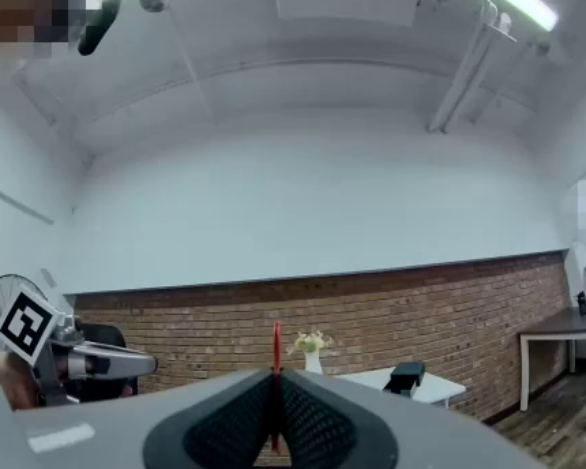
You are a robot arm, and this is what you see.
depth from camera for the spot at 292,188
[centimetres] 161.4 centimetres
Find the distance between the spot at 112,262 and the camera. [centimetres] 142.7 centimetres
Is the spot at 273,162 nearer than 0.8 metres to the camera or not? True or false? false
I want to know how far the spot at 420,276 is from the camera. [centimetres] 144.1 centimetres
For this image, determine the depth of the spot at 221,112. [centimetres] 200.6 centimetres
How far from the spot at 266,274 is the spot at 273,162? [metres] 0.954 metres
